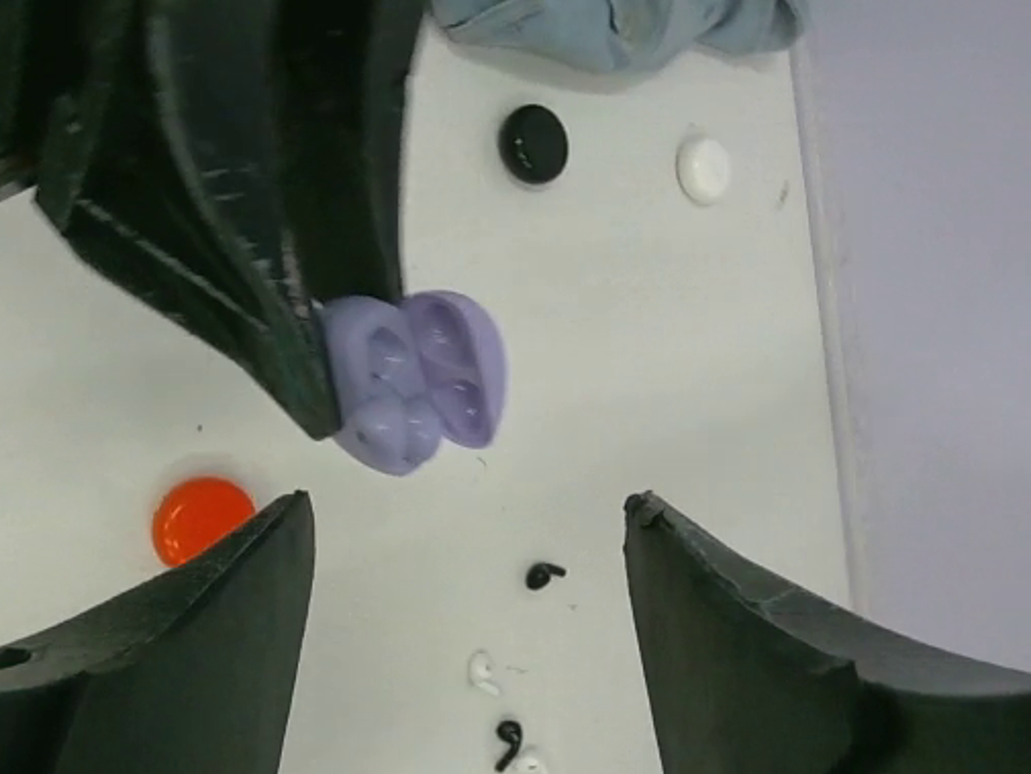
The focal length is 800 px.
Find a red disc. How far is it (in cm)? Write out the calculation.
Location: (201, 509)
Endpoints: (153, 545), (237, 486)
Apparent size = √((237 − 153)² + (545 − 486)²) = 103 px
Physical size ≈ 4.6 cm
Depth = focal length × physical size / apparent size = 800 × 4.6 / 103 = 35.7 cm
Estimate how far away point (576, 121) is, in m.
0.537
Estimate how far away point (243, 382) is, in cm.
40.2
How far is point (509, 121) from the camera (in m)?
0.491
